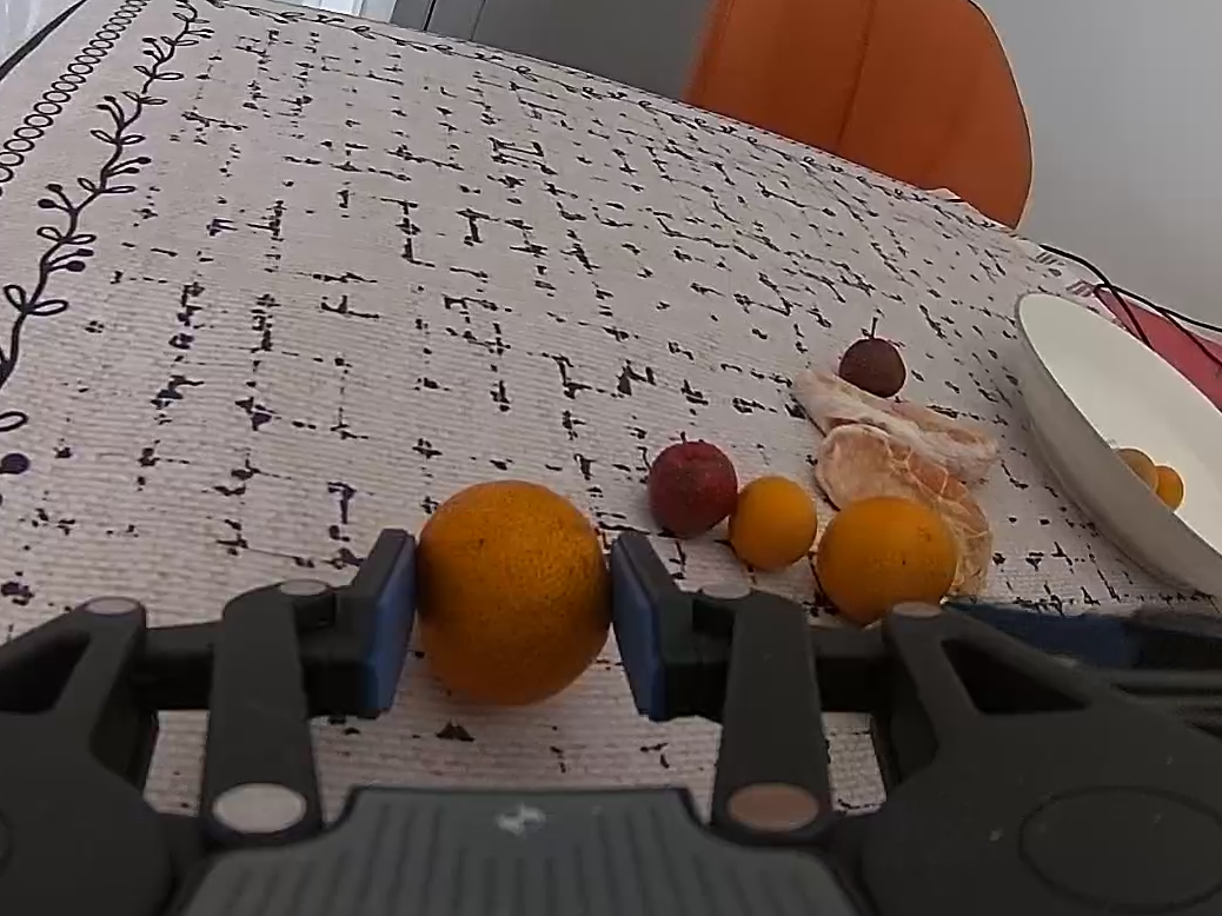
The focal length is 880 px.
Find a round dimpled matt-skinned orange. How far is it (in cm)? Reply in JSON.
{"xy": [512, 592], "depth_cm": 14.4}
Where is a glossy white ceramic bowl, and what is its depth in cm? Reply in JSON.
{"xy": [1104, 455], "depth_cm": 28.3}
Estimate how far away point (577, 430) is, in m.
0.248
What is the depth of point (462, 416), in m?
0.234
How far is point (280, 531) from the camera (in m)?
0.183
